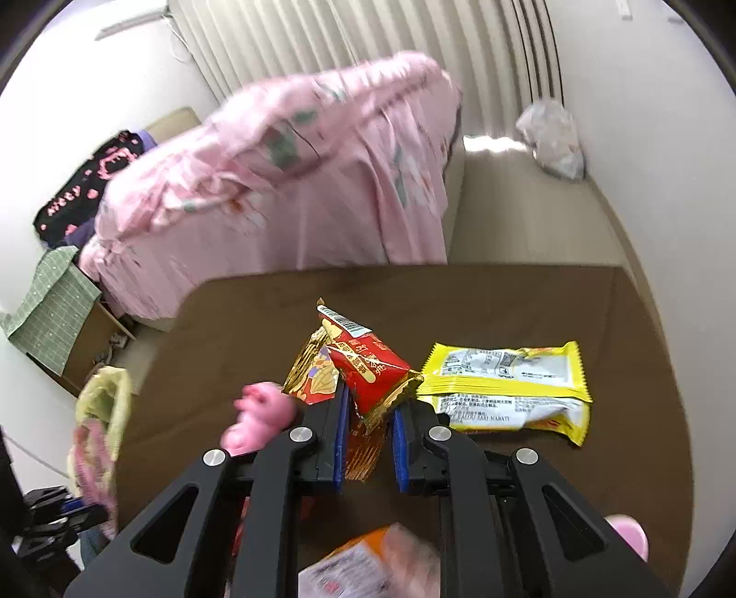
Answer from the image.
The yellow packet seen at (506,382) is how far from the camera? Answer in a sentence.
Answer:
Looking through the camera, the yellow packet seen at (506,382) is about 16.5 centimeters away.
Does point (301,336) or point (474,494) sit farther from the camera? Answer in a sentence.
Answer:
Of the two, point (301,336) and point (474,494), the farther is point (301,336).
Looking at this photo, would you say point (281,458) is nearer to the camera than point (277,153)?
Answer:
yes
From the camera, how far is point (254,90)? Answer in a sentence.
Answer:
The z-distance from the camera to point (254,90) is 23.7 centimeters.
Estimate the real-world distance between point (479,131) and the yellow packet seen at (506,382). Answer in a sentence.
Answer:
The Euclidean distance from point (479,131) to the yellow packet seen at (506,382) measures 203.4 centimeters.
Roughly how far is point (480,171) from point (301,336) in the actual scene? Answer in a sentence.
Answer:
The segment joining point (480,171) and point (301,336) has a length of 151.0 centimeters.
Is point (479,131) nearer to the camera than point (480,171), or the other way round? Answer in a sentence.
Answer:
Looking at point (480,171) and point (479,131), the camera sits closer to point (480,171).
